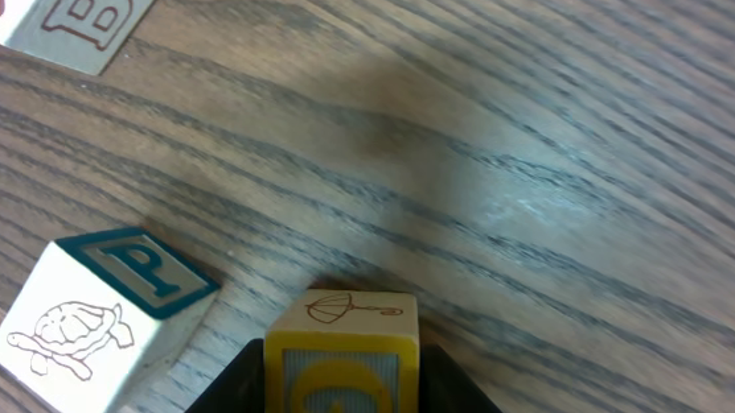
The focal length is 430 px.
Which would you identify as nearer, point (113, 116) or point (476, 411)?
point (476, 411)

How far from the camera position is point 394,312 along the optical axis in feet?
0.311

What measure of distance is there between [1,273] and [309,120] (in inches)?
4.04

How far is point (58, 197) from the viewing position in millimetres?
119

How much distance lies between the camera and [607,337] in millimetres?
104

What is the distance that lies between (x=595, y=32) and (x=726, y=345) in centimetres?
7.9

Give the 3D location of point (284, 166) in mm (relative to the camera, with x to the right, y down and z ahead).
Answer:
(-21, -10, 111)

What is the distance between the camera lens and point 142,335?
8.6 cm

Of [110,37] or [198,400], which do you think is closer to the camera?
[198,400]

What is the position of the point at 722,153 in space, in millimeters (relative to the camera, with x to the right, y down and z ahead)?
(81, -12, 99)

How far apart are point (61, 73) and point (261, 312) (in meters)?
0.087

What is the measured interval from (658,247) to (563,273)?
0.073 feet

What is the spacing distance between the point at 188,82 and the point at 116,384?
0.245 ft

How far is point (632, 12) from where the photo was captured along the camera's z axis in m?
0.100

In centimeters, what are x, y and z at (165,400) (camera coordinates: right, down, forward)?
(-5.7, 5.5, 11.8)

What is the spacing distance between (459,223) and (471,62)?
3.9cm

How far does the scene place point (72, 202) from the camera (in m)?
0.118

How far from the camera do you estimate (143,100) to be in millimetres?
114

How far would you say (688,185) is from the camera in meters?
0.100

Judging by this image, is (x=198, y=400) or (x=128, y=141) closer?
(x=198, y=400)

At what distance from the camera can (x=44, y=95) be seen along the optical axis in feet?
0.385
